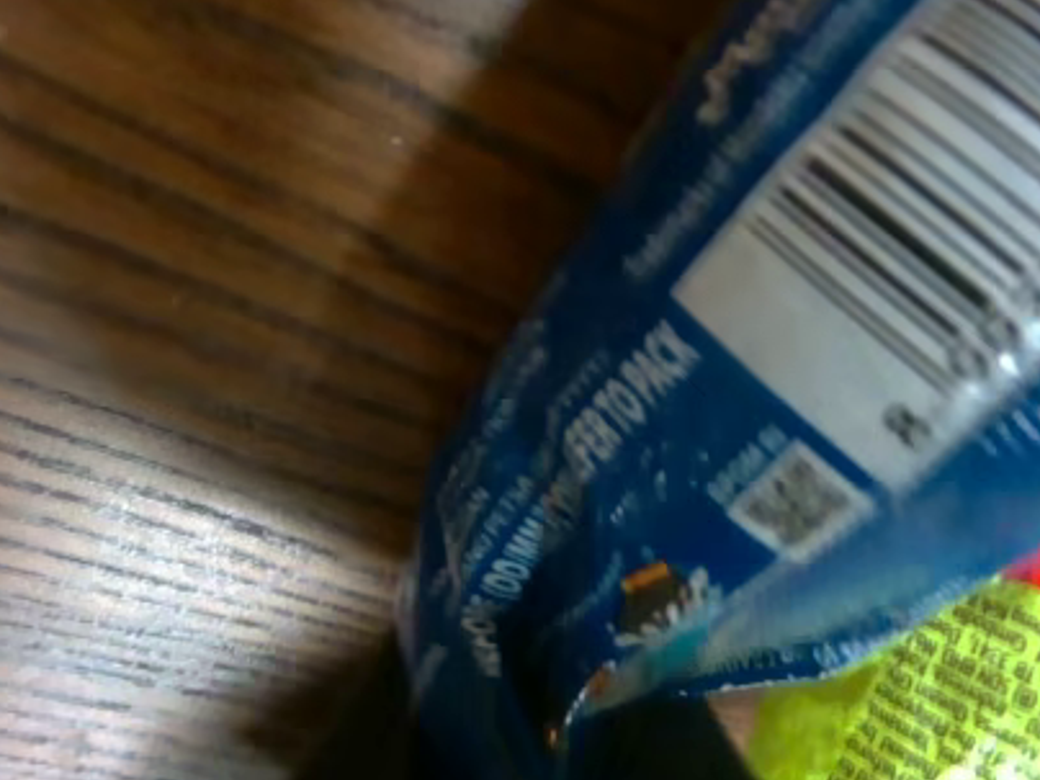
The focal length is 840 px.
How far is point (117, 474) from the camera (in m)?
0.09
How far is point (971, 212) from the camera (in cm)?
5.2
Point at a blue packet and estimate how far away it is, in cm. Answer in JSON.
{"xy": [922, 330], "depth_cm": 5.5}
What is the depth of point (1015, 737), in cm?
8.5
